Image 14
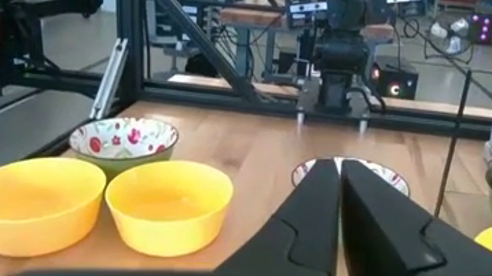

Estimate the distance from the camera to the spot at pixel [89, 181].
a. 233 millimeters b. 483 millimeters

b

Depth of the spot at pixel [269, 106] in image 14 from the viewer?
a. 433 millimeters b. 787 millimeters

b

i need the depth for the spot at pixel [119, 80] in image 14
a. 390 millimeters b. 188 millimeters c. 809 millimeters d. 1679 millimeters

c

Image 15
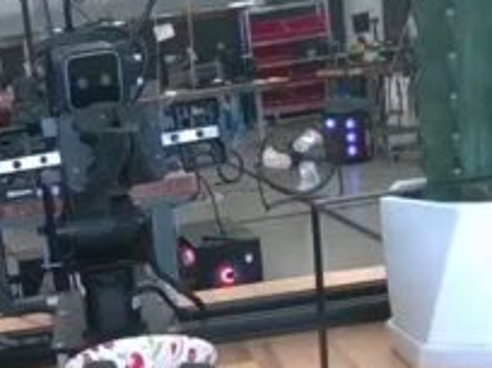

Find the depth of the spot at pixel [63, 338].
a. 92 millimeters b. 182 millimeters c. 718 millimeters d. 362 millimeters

c

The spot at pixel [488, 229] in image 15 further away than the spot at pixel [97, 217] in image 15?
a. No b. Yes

a

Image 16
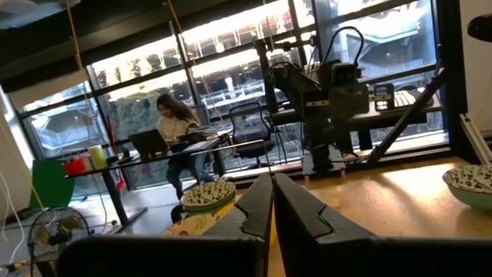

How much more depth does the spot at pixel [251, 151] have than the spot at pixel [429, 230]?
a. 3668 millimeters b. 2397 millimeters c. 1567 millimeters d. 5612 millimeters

b

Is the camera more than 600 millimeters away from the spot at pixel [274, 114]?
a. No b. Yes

b

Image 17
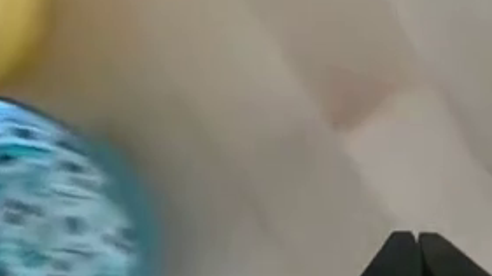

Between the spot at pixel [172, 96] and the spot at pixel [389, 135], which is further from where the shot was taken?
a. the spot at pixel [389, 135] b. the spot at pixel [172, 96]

b

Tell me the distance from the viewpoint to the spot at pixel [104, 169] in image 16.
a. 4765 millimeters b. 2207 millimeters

b

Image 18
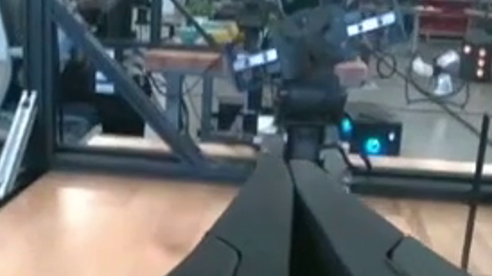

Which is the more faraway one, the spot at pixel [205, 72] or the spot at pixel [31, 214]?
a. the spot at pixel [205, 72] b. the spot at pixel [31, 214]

a

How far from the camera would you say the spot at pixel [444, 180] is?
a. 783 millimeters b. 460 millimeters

a

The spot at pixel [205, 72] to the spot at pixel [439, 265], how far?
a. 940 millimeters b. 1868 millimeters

b

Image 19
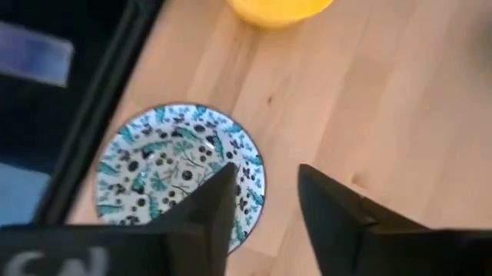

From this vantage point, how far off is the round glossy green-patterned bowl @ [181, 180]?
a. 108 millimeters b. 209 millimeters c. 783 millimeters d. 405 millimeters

b

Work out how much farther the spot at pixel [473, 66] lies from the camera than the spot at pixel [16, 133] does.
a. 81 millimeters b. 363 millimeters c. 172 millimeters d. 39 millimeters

a

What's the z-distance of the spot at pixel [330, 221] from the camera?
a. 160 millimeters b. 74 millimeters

b

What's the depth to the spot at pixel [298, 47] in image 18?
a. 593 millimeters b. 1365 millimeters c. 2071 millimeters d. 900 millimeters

a

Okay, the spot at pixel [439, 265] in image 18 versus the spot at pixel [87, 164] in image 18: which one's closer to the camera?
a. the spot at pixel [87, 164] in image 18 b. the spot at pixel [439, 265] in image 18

b

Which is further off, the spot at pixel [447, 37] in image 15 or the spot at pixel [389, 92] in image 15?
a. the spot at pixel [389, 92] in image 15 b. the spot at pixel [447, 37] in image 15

a

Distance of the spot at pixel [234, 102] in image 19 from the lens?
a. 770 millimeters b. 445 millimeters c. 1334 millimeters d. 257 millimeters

d

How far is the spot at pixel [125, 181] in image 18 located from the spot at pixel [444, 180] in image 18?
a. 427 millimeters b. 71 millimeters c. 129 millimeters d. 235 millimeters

a

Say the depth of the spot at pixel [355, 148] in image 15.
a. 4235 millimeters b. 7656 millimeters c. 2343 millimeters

a

